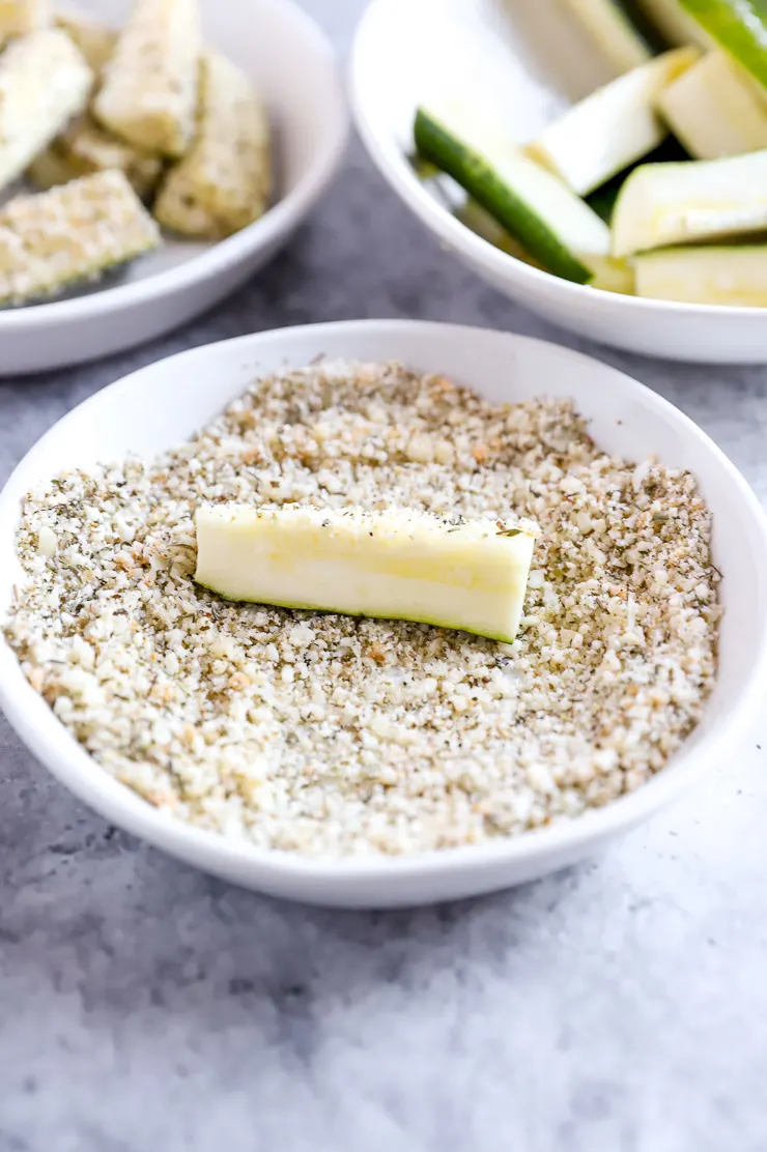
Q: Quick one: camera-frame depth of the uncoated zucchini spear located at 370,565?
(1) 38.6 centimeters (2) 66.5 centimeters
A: 1
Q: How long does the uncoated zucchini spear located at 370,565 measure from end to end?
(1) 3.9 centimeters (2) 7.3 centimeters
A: 2
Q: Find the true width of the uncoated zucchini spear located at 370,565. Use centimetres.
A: 2.3 centimeters
